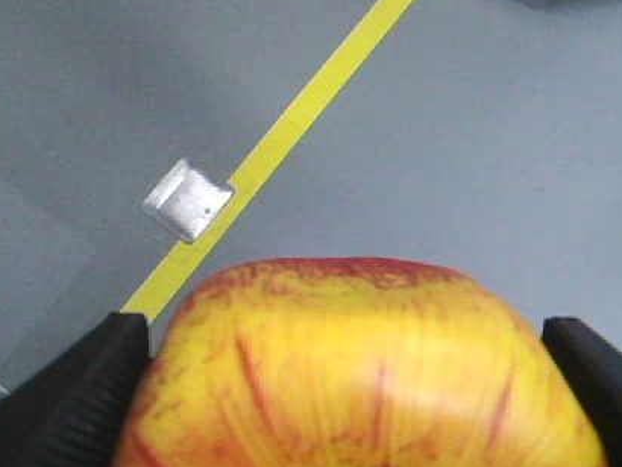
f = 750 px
Prompt: What's the as-the-crow-flies distance from pixel x=566, y=223 to the apple at x=358, y=419 in m? Format: JSON
Response: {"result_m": 1.080}

Prompt: Estimate the distance from the camera to the apple at x=358, y=419. Answer in m. Format: JSON
Response: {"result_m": 0.092}

Prompt: Say whether pixel x=72, y=68 sits closer to the lens than pixel x=407, y=411 does. Format: JSON
Response: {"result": false}

Prompt: need distance pixel x=407, y=411 to pixel x=81, y=70
Answer in m. Format: JSON
Response: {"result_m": 1.364}

Prompt: What depth does the camera see pixel x=269, y=334 at in m? Format: JSON
Response: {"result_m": 0.093}

Prompt: Find the distance between pixel x=251, y=164 and the camera. Answer in m. Format: JSON
Response: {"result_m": 1.221}

